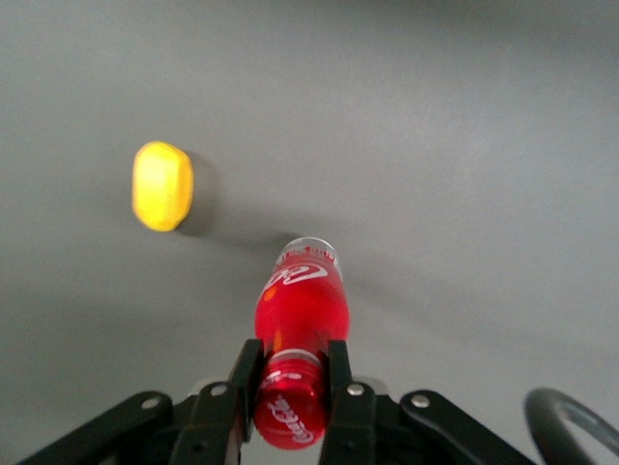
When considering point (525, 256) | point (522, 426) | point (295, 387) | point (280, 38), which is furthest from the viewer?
point (522, 426)

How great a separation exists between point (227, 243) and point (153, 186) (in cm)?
9.1

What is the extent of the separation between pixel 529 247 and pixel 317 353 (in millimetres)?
306

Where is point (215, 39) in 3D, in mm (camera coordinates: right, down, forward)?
(-89, -174, 332)

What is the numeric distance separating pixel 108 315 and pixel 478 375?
0.40 metres

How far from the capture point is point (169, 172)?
12.57 inches

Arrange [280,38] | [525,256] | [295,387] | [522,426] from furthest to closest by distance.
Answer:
[522,426] > [525,256] > [280,38] > [295,387]

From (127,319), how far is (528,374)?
1.411 feet

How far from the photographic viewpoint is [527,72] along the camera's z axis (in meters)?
0.33

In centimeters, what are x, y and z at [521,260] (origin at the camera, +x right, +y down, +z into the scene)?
(20.4, 2.7, 36.3)

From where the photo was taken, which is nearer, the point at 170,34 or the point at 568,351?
the point at 170,34

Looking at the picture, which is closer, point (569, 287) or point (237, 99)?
point (237, 99)

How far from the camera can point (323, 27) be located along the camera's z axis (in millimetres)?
326

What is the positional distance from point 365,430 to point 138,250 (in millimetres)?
352

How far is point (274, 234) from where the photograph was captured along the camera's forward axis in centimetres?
36.8

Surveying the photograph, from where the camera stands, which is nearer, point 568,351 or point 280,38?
point 280,38

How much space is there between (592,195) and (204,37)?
15.20 inches

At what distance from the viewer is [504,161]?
0.34 m

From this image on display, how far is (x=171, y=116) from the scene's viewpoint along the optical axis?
1.142ft

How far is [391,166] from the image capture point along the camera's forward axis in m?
0.35

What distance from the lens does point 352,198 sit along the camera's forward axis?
1.172 ft

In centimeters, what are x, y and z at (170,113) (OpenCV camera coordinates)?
(-13.4, -11.2, 34.8)

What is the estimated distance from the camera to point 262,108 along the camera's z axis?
1.125 ft
